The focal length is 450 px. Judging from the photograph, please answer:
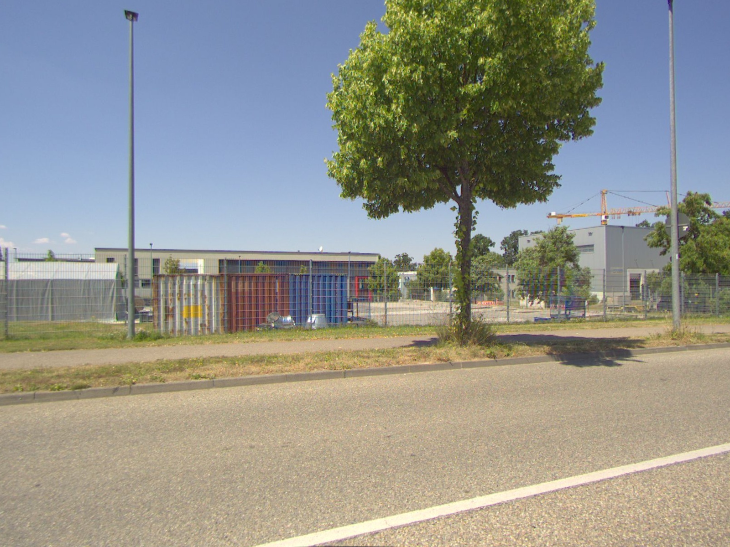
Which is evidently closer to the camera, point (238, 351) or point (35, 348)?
point (238, 351)

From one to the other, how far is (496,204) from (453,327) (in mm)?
3500

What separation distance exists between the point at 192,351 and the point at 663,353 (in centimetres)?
931

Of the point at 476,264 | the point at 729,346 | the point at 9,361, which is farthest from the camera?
the point at 476,264

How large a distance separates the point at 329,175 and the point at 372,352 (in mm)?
3099

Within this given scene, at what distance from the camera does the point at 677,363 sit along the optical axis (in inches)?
317

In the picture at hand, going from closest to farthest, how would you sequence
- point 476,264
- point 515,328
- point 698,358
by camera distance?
point 698,358 → point 515,328 → point 476,264

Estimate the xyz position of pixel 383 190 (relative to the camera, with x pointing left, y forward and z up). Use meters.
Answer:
(-0.36, 8.62, 1.53)

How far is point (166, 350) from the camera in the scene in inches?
332

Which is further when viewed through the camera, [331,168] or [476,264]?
[476,264]

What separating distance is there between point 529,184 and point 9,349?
440 inches

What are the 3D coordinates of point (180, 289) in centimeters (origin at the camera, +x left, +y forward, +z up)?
(661, 1590, -54)

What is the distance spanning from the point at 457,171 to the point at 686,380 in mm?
4861

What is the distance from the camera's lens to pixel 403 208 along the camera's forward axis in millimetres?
9016

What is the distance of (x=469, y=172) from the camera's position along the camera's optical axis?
930cm

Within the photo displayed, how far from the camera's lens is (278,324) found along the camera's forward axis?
13.1m

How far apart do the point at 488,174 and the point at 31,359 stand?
942cm

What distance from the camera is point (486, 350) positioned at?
806 centimetres

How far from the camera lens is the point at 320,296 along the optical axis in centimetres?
1806

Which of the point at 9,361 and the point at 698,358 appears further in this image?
the point at 698,358

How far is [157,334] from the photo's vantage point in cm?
1104

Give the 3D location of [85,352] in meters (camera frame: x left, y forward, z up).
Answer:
(5.20, 8.19, -1.41)

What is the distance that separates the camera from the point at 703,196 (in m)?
34.7
